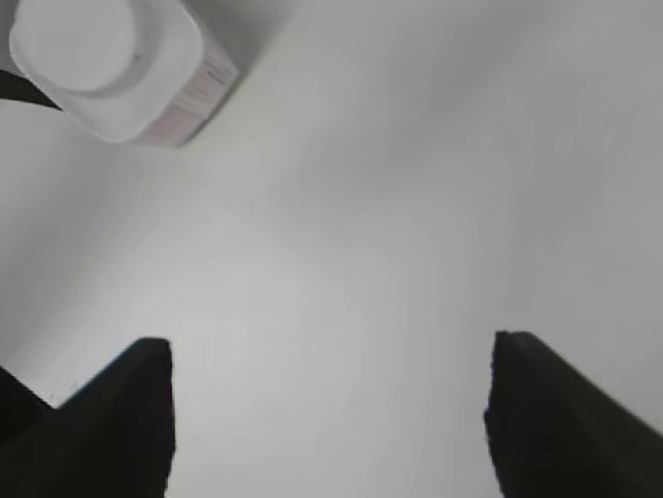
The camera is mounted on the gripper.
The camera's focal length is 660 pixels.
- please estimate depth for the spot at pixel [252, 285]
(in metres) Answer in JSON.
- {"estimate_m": 0.342}
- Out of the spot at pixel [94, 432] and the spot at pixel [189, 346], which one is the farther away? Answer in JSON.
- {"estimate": "spot at pixel [189, 346]"}
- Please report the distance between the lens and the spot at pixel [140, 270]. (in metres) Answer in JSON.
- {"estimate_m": 0.344}
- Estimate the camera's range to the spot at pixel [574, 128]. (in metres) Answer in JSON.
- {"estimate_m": 0.326}
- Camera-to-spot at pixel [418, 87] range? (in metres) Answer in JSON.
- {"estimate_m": 0.327}
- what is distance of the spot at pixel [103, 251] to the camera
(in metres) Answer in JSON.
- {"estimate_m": 0.343}
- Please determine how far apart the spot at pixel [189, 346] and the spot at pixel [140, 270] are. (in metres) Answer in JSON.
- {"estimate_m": 0.046}
